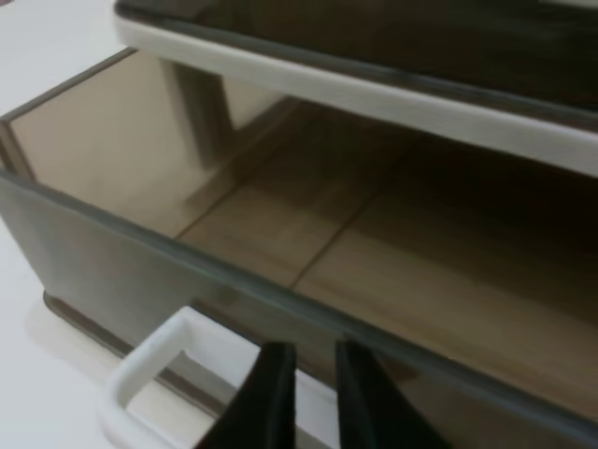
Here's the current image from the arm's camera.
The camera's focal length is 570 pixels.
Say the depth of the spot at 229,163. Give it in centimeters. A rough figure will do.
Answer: Around 30 centimeters
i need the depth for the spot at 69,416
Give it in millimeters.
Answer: Around 212 millimeters
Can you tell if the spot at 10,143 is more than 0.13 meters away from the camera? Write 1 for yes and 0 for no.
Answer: 1
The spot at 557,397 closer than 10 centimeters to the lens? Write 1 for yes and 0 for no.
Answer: 0
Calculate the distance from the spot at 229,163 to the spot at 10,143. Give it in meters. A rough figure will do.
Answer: Around 0.11 meters
